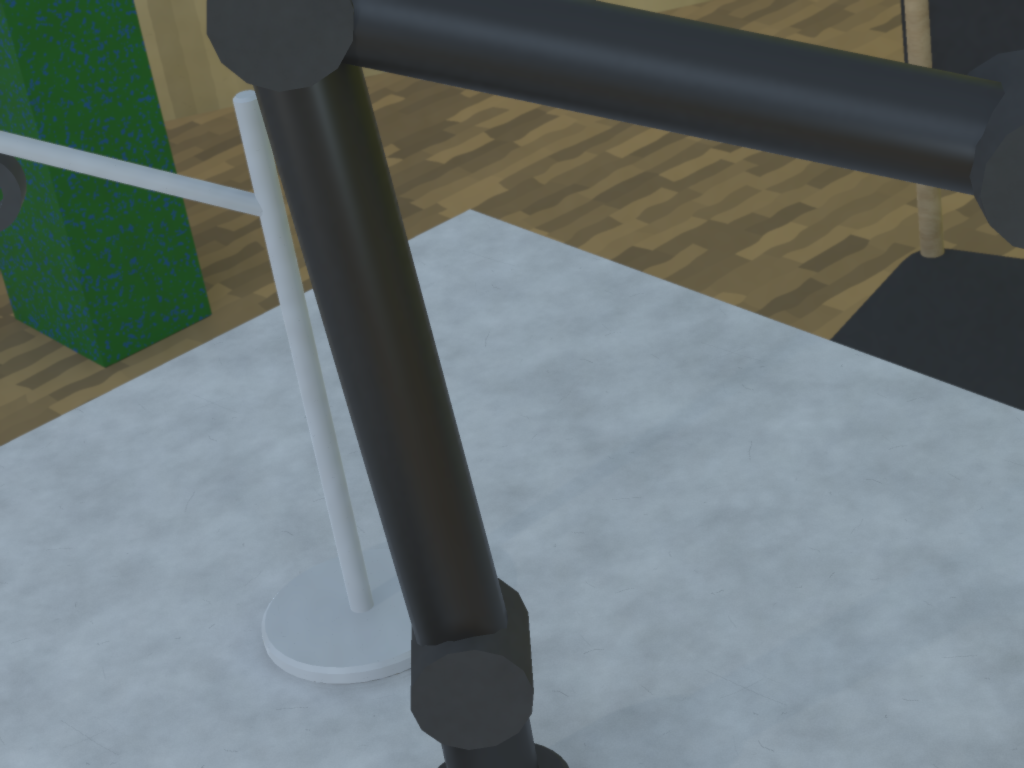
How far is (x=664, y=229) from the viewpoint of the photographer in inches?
149.17

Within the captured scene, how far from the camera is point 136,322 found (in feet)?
12.014

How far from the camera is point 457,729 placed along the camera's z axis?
116.9 centimetres

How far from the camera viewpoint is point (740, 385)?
1.652 meters

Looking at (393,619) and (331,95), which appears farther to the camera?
(393,619)

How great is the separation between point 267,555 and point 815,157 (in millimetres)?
701

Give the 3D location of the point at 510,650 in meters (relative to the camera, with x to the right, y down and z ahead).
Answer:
(-0.001, 0.143, 1.157)

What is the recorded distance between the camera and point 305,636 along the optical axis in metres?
1.428

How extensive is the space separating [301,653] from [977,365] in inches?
45.01

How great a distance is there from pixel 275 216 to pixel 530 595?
1.078 feet

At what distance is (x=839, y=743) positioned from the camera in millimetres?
1275

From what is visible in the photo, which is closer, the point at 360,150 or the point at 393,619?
the point at 360,150

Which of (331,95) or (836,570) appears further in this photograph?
(836,570)

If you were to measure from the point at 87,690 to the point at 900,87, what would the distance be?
0.751 meters

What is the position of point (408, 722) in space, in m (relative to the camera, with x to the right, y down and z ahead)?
(-0.065, 0.213, 1.355)

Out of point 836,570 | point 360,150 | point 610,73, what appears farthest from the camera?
point 836,570

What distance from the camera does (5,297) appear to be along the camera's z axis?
395.9 cm

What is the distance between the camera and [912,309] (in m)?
2.465

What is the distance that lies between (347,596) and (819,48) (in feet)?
2.084

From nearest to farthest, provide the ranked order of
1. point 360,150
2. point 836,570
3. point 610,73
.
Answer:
point 610,73 → point 360,150 → point 836,570

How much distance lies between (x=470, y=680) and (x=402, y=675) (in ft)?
0.824

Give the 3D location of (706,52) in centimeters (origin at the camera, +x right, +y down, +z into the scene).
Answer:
(8.6, -14.6, 94.9)

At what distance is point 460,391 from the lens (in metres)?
1.710
